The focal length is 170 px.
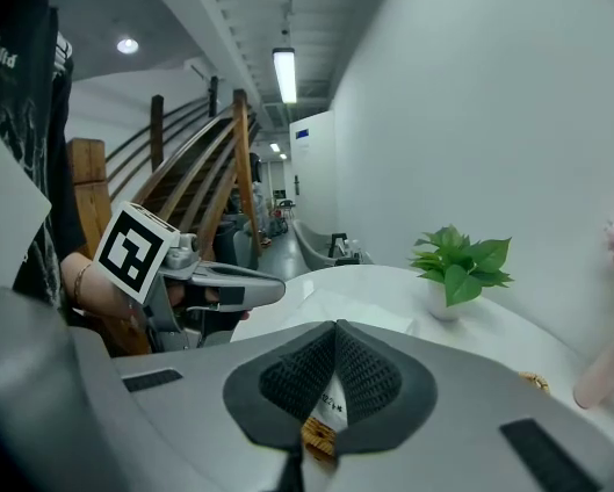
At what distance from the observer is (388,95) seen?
69.2 centimetres

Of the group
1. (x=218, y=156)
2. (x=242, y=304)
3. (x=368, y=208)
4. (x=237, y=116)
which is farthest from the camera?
(x=237, y=116)

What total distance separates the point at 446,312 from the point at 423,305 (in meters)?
0.065

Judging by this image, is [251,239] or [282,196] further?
[282,196]

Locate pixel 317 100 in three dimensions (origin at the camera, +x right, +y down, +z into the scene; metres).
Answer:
(0.097, -2.501, 2.470)

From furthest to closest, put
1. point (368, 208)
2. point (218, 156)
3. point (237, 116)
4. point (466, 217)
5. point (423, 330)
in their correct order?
point (237, 116), point (218, 156), point (368, 208), point (466, 217), point (423, 330)

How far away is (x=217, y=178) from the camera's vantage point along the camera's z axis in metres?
1.956

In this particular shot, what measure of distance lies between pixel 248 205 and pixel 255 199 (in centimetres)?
38.9

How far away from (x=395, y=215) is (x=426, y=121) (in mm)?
487

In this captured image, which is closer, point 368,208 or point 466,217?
point 466,217

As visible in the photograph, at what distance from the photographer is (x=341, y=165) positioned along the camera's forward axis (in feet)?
6.626

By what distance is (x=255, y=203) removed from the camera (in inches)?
113.23

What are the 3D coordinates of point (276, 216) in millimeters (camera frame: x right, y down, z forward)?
(-712, -684, 4087)

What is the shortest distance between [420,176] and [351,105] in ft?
4.331

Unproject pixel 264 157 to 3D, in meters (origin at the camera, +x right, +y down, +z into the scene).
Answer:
(-1.157, -2.256, 4.213)

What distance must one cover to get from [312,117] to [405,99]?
2275 millimetres

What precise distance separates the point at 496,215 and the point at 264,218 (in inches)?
128.17

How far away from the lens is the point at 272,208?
4.225 m

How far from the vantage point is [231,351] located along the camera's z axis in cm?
6.9

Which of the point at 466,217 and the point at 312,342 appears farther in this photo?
the point at 466,217

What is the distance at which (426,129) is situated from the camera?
48.4 cm

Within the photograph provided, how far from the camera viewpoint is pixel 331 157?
2.352m

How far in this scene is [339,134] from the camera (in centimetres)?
195.8
